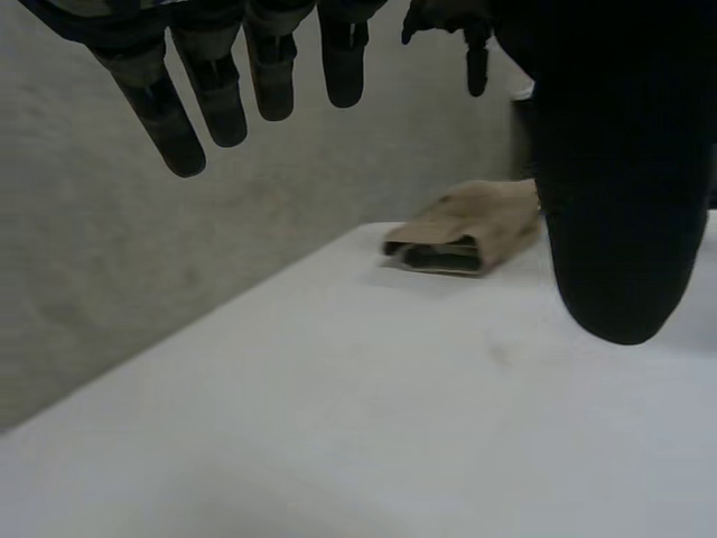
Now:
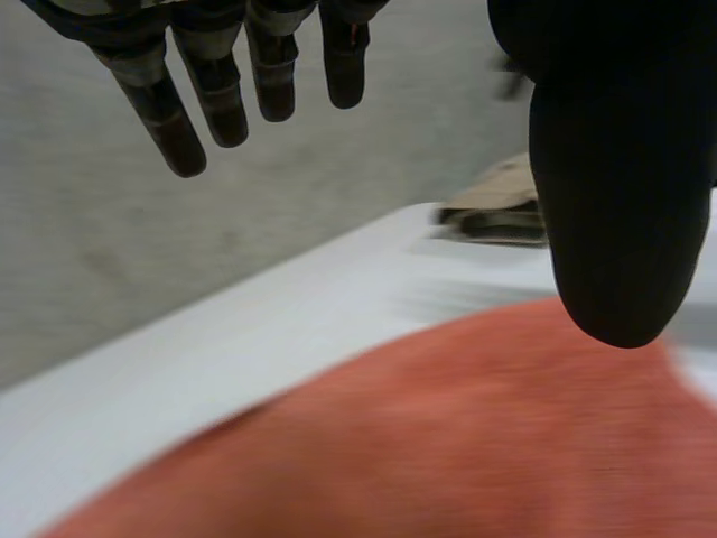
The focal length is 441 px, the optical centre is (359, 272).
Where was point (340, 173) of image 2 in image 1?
[290, 202]
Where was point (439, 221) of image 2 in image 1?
[386, 252]
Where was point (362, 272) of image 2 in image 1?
[318, 306]
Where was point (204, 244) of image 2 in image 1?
[163, 286]
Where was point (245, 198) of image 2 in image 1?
[201, 237]
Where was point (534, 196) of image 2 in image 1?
[471, 230]
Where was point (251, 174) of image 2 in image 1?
[205, 213]
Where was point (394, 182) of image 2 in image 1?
[343, 205]
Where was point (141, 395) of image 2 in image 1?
[118, 450]
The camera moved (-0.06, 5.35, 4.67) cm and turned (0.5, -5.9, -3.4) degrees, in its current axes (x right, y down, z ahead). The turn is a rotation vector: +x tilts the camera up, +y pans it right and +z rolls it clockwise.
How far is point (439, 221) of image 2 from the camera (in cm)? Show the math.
Same point in image 1: (386, 252)
Lens distortion: small
Without the rotation = (386, 252) rotated by (-0.5, 5.9, 3.4) degrees = (433, 259)
Shift in y = 259 − 221 = 38 px
Pixels from centre = 259 − 272 = -13 px
Depth = (focal length × move down − pixels from centre × move ahead) / shift = (441 × 5.35 − (-13) × 4.67) / 38 = (2359.35 − (-60.71)) / 38 = 2420.06 / 38 = 63.7 cm
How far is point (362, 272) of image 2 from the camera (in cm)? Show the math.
Same point in image 1: (318, 306)
Lens distortion: small
Without the rotation = (318, 306) rotated by (-0.5, 5.9, 3.4) degrees = (361, 309)
Shift in y = 309 − 272 = 37 px
Pixels from centre = 309 − 272 = 37 px
Depth = (focal length × move down − pixels from centre × move ahead) / shift = (441 × 5.35 − 37 × 4.67) / 37 = (2359.35 − 172.79) / 37 = 2186.56 / 37 = 59.1 cm
